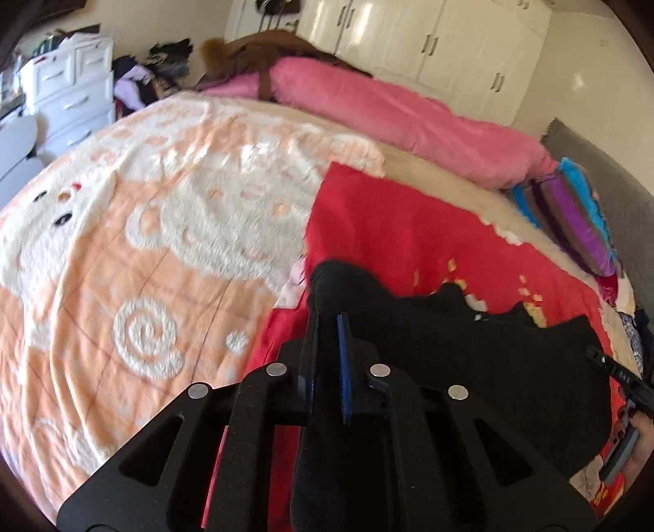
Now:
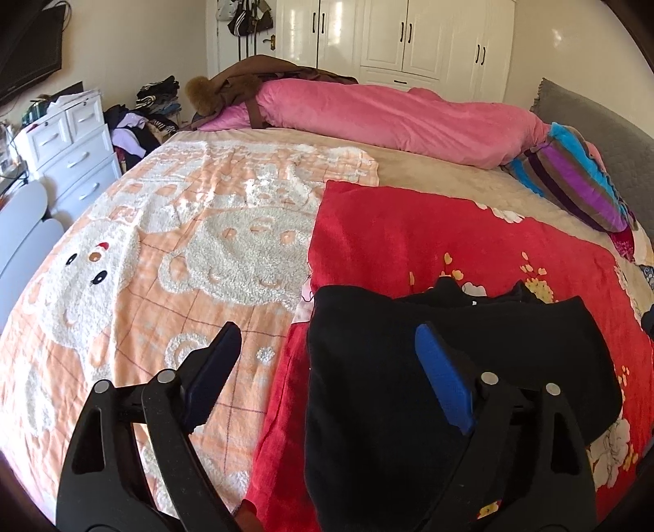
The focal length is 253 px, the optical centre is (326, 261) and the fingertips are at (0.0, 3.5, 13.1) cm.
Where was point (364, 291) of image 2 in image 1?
[372, 281]
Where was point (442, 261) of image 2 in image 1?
[446, 267]
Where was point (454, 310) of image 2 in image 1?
[459, 320]
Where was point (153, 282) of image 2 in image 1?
[118, 232]
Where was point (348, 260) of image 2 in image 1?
[350, 245]
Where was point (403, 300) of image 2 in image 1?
[406, 301]
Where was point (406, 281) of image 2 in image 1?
[410, 280]
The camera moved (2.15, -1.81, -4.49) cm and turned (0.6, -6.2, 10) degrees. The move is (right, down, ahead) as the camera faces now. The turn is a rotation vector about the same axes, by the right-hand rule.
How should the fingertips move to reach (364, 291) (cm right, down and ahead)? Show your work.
Same point in image 1: (372, 281)
Lens distortion: small
With the camera's turn undone = (372, 281) rotated by (-0.6, 6.2, -10) degrees = (404, 273)
Shift in x = 404 - 364 = 40 px
Pixels from centre = 404 - 326 = 78 px
Depth = (focal length × move right - pixels from centre × move ahead) / shift = (253 × 2.15 - 78 × (-4.49)) / 40 = (543.95 - (-350.22)) / 40 = 894.17 / 40 = 22.4 cm
Right of the camera = (x - centre x) × depth / focal length = (364 - 326) × 22.4 / 253 = 3.4 cm
Down from the camera = (y - centre y) × depth / focal length = (291 - 261) × 22.4 / 253 = 2.7 cm
From the fingertips = (right, down, depth) - fingertips = (3.4, 2.7, 22.4) - (0.0, 3.5, 13.1) = (3.4, -0.8, 9.3) cm
Would the fingertips close on that exact spot? no
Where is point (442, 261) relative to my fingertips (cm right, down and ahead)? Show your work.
Same point in image 1: (446, 267)
Lens distortion: small
With the camera's turn undone = (446, 267) rotated by (-0.6, 6.2, -10) degrees = (481, 245)
Shift in x = 481 - 442 = 39 px
Pixels from centre = 481 - 326 = 155 px
Depth = (focal length × move right - pixels from centre × move ahead) / shift = (253 × 2.15 - 155 × (-4.49)) / 39 = (543.95 - (-695.95)) / 39 = 1239.9 / 39 = 31.8 cm
Right of the camera ≈ 15.8 cm
Down from the camera ≈ 0.1 cm
From the fingertips = (right, down, depth) - fingertips = (15.8, 0.1, 31.8) - (0.0, 3.5, 13.1) = (15.8, -3.4, 18.7) cm
Would the fingertips close on that exact spot? no
